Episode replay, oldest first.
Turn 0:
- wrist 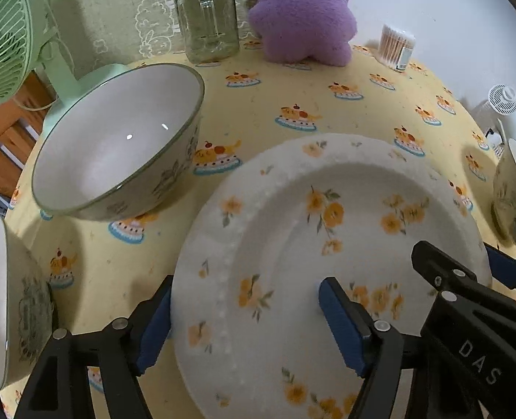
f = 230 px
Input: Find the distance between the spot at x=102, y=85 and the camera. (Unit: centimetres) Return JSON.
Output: {"estimate_cm": 11.7}
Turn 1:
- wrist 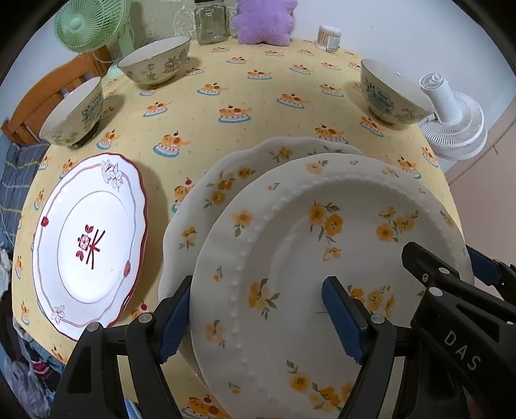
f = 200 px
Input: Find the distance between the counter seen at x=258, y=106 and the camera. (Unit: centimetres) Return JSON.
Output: {"estimate_cm": 21.4}
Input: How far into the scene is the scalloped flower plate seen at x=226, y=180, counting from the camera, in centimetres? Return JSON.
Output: {"estimate_cm": 12.9}
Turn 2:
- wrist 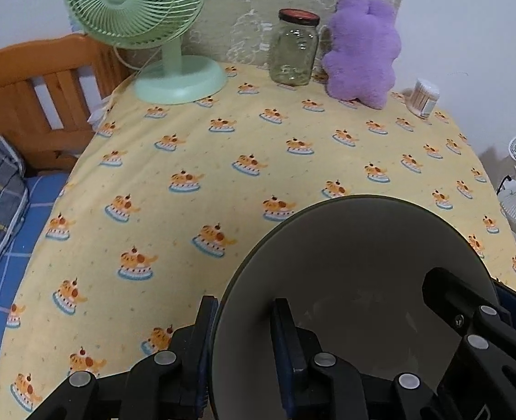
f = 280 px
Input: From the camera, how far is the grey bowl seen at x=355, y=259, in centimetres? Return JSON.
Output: {"estimate_cm": 12.4}
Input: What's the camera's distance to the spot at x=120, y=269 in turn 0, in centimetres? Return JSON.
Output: {"estimate_cm": 11.3}
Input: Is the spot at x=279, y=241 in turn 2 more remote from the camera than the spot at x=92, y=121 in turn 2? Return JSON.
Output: {"estimate": false}
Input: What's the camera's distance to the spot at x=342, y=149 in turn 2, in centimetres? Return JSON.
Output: {"estimate_cm": 39.3}
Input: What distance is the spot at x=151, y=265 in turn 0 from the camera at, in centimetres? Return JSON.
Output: {"estimate_cm": 11.5}
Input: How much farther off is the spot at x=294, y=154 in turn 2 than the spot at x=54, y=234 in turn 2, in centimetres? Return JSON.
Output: {"estimate_cm": 11.4}
